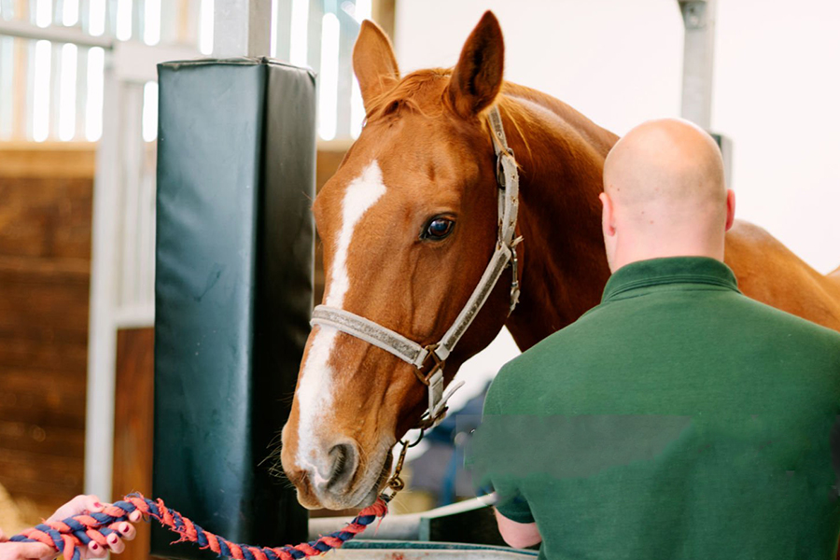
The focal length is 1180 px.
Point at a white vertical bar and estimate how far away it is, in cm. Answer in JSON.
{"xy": [104, 303], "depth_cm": 265.7}
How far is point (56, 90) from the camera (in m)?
3.444
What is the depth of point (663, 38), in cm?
365.7
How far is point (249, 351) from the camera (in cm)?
151.9
